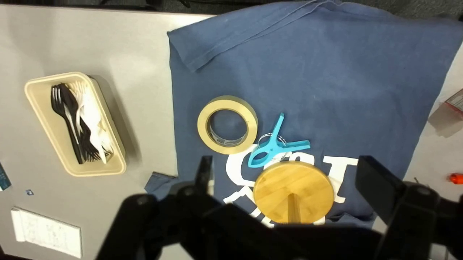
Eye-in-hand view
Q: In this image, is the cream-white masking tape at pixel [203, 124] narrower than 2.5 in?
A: no
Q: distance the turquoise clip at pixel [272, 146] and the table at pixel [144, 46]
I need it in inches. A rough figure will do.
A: 11 in
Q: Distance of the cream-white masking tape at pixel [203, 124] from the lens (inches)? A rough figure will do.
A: 20 in
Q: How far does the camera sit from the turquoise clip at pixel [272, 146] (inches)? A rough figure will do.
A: 19 in
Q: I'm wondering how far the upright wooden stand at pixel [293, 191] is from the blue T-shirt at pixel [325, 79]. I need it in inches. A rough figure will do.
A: 9 in
